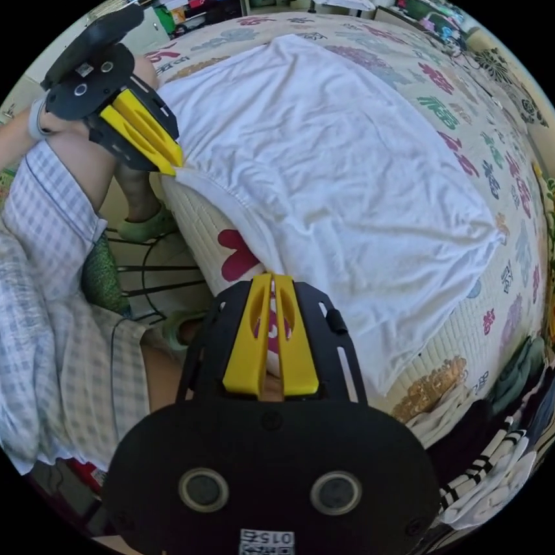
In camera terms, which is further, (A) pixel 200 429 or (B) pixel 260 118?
(B) pixel 260 118

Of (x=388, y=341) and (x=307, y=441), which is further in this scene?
(x=388, y=341)

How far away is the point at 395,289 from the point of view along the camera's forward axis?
200mm

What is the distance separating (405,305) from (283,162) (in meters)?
0.239

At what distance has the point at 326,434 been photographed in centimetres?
3.9

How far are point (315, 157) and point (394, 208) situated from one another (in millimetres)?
119

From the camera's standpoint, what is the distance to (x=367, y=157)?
19.5 centimetres

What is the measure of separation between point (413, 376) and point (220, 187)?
37.1 centimetres

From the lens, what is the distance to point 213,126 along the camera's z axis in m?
0.200

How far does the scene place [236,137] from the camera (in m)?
0.202

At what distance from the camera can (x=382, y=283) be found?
0.201 m

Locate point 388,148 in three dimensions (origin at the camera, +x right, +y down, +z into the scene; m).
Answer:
(0.161, -0.188, 0.196)

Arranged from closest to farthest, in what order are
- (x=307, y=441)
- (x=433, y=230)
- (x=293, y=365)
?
(x=307, y=441)
(x=293, y=365)
(x=433, y=230)

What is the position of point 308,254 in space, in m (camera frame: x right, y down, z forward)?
(0.035, -0.027, 0.204)

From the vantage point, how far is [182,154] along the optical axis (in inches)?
7.87

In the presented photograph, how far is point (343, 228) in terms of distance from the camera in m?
0.202

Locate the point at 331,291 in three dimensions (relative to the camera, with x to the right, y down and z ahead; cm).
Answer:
(6.3, 1.6, 20.6)

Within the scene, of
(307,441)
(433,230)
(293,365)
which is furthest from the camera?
(433,230)

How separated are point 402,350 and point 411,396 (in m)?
0.088

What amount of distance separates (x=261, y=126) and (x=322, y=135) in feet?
0.278

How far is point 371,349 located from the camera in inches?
8.03

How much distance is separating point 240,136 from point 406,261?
27.2cm

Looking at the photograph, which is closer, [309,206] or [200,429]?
[200,429]
